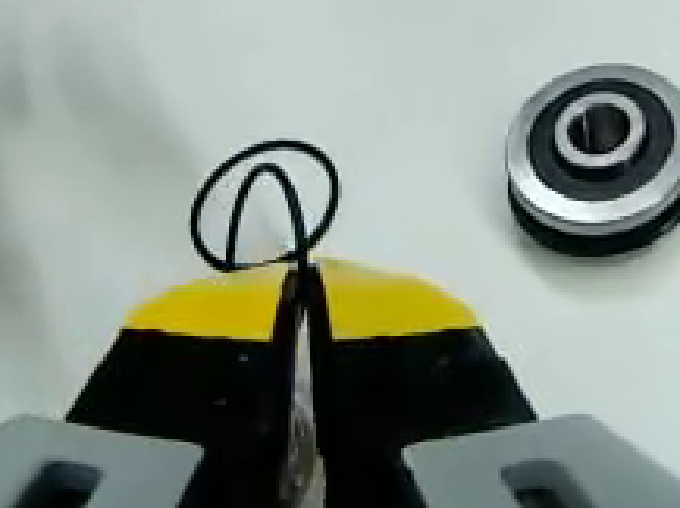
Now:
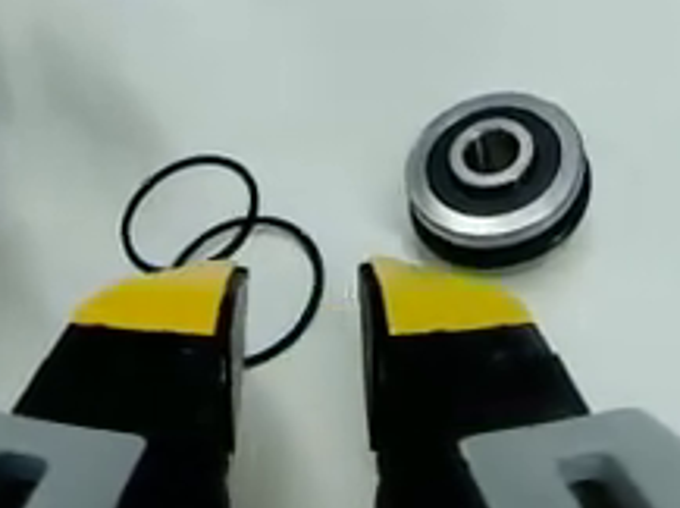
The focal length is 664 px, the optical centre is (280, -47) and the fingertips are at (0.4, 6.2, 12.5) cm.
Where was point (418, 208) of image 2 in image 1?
[519, 192]
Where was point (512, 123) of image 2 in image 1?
[620, 98]
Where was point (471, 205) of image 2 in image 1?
[579, 188]
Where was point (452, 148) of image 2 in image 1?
[556, 126]
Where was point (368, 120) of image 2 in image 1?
[453, 99]
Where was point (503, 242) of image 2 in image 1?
[611, 228]
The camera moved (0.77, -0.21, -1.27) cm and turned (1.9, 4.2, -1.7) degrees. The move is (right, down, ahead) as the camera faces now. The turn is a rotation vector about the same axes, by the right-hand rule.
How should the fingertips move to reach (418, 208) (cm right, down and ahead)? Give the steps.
Same point in image 1: (519, 192)
Lens distortion: too large to triangulate
Estimated depth ~ 13.7 cm
Right of the camera ~ 3.1 cm
Down from the camera ~ 5.6 cm
From the fingertips = (right, down, depth) - fingertips = (3.1, 5.6, 13.7) - (0.4, 6.2, 12.5) = (2.7, -0.6, 1.2) cm
Between the fingers? maybe
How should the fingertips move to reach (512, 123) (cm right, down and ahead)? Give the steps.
Same point in image 1: (620, 98)
Lens distortion: too large to triangulate
Estimated depth ~ 14.3 cm
Right of the camera ~ 5.4 cm
Down from the camera ~ 3.9 cm
From the fingertips = (right, down, depth) - fingertips = (5.4, 3.9, 14.3) - (0.4, 6.2, 12.5) = (5.0, -2.3, 1.8) cm
Between the fingers? no
